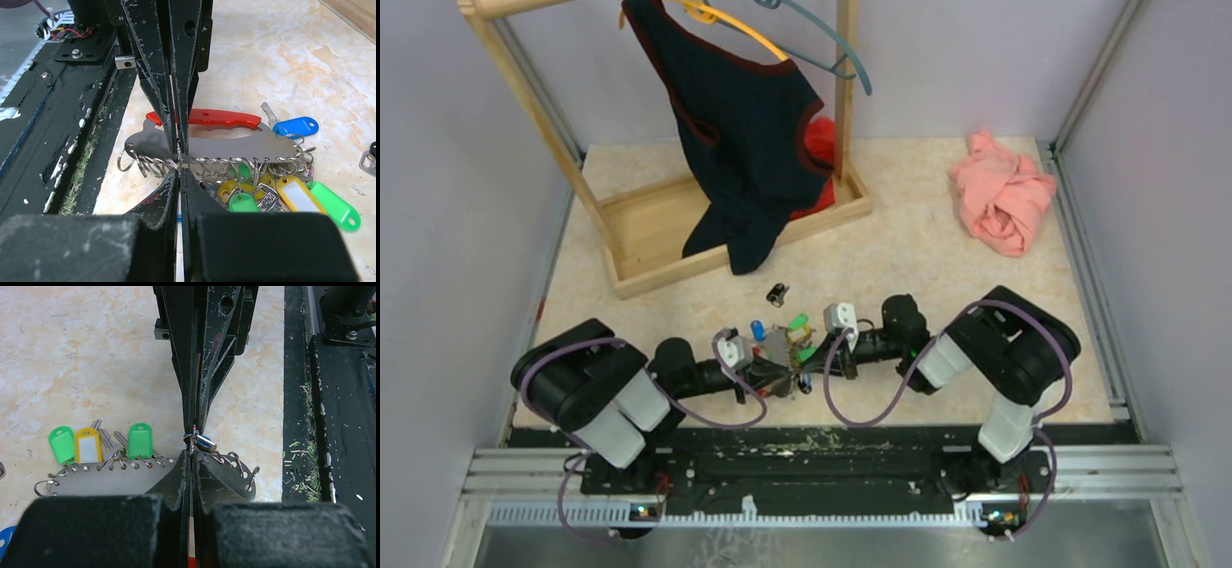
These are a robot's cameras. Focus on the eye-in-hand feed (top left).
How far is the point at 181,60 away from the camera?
0.141 m

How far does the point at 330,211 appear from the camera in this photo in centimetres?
18.3

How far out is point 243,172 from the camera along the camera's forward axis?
0.183 meters

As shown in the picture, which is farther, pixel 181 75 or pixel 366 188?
pixel 366 188

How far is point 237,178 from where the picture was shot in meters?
0.184

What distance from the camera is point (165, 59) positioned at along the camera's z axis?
142 millimetres

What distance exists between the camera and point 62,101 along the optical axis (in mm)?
277

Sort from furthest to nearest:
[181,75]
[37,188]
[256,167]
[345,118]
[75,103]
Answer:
[75,103] > [345,118] > [37,188] > [256,167] > [181,75]

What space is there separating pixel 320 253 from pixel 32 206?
239mm

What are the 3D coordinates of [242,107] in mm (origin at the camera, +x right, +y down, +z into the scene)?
(61, -40, 257)

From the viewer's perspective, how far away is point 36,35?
36.1 centimetres

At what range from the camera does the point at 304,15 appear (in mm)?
351

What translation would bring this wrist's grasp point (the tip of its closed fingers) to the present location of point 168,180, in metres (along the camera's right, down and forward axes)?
(-0.006, -0.001, -0.030)

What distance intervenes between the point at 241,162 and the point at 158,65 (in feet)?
0.305

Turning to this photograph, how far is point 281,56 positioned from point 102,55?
0.239 metres

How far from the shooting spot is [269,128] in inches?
8.89

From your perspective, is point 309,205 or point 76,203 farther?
point 76,203

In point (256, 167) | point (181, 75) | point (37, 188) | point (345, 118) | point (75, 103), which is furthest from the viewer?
point (75, 103)

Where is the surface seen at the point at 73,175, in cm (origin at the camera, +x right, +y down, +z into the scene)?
(-12.0, 3.4, 23.8)

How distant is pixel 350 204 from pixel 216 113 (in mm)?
144

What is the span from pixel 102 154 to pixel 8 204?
0.307 ft

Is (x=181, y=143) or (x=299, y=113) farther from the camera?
(x=299, y=113)

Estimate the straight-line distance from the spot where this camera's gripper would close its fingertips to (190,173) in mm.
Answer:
15

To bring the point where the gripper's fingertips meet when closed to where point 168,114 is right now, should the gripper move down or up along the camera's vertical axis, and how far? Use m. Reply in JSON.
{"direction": "up", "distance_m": 0.038}

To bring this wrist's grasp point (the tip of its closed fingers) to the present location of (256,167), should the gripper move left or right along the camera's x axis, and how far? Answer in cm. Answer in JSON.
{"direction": "right", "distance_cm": 5.6}

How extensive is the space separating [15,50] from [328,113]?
43.4cm

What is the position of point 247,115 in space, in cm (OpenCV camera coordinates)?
(6.1, -2.8, 23.7)
